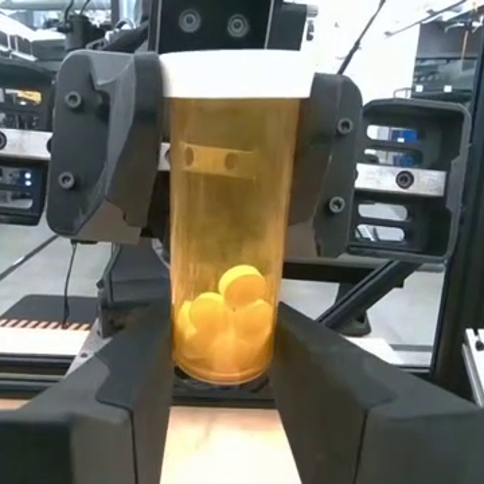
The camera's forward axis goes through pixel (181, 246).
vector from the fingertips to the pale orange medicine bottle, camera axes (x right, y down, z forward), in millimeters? (-1, -45, -39)
